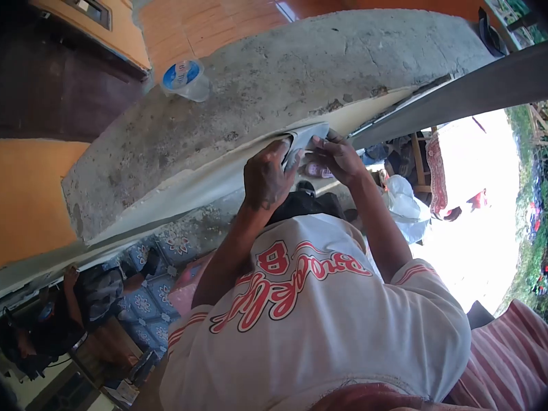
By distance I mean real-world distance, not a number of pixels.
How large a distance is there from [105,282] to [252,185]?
1.461 metres

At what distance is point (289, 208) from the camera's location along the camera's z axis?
1.532ft

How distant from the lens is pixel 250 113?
0.346 meters

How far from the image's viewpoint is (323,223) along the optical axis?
1.324 ft

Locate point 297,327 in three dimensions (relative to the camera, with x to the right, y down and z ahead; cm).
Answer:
(2.4, 12.4, 18.9)

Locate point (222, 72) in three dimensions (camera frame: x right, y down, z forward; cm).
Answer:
(-9.8, -25.6, 33.8)

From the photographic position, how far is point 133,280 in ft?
5.487

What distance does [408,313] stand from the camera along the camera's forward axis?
17.9 centimetres

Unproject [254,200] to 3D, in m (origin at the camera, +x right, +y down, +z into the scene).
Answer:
(-0.031, -0.007, 0.340)

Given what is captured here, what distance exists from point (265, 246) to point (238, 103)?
0.276m

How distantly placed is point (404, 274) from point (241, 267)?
0.308 m

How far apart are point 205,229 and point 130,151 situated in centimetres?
125.0

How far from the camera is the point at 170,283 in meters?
1.674

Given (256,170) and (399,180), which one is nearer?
(256,170)

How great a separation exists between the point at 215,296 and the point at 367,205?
0.350 metres

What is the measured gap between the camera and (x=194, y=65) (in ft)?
0.877

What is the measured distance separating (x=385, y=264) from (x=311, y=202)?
0.217 metres

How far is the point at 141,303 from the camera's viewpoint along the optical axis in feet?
5.757

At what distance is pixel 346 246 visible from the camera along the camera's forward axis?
0.376 meters
